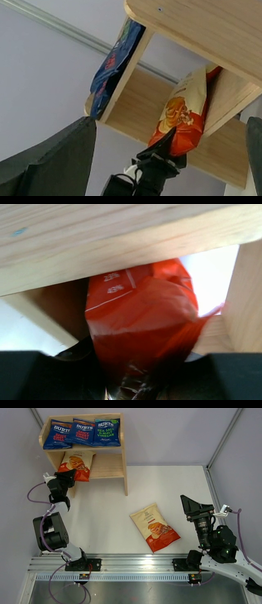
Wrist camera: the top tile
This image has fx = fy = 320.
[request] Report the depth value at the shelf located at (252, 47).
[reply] 541 mm
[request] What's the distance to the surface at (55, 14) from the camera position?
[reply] 1060 mm
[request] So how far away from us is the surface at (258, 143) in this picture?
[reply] 127 mm
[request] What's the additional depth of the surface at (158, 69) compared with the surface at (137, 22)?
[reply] 548 mm
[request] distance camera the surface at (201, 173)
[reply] 1007 mm
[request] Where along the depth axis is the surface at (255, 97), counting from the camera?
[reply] 547 mm
